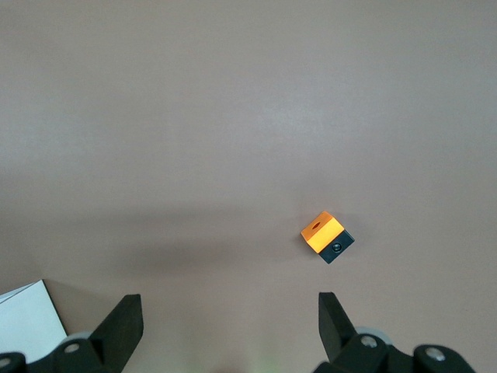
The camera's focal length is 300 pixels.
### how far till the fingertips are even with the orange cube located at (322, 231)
41.1 centimeters in the pointing direction.

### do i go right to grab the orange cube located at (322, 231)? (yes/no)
yes

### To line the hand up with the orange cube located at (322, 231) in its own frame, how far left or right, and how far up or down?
Move 15.5 centimeters to the right and 7.4 centimeters down.

